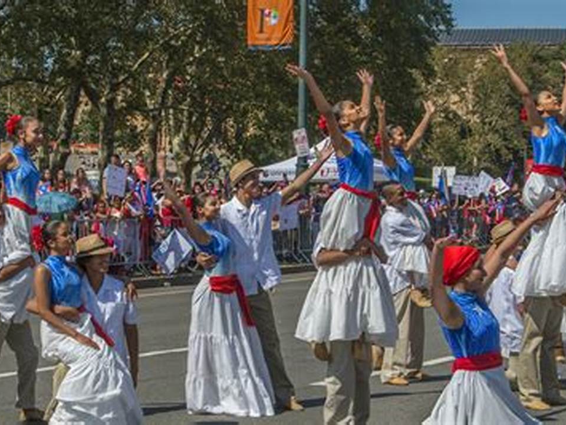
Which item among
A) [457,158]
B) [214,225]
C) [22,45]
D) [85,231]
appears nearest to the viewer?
[214,225]

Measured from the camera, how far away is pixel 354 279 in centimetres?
869

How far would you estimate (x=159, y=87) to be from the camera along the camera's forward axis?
4494cm

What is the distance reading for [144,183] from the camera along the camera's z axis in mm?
24831

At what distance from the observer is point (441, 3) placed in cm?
5563

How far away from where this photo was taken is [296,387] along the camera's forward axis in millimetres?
11225

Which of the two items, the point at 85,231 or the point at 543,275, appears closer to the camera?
the point at 543,275

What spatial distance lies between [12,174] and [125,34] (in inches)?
1108

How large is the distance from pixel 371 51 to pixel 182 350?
118 feet

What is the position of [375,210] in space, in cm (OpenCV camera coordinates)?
(63, -1, 885)

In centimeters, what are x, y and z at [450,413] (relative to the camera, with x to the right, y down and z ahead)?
(87, 104, 674)

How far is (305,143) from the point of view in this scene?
28022 millimetres

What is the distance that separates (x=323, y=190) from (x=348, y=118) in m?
22.8

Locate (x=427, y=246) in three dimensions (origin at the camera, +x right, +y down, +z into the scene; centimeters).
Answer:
(132, 31, 1185)

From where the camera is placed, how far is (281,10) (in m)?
27.8

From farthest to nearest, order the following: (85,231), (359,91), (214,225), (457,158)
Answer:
(457,158) → (359,91) → (85,231) → (214,225)

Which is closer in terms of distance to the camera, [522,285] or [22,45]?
[522,285]

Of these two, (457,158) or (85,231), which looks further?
(457,158)

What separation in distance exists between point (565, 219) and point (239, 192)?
2.55 metres

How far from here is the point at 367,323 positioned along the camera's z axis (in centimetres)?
858

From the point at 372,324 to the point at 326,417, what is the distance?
2.24 feet

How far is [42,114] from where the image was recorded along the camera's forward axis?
146 feet

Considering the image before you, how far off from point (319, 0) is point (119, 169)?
2466cm
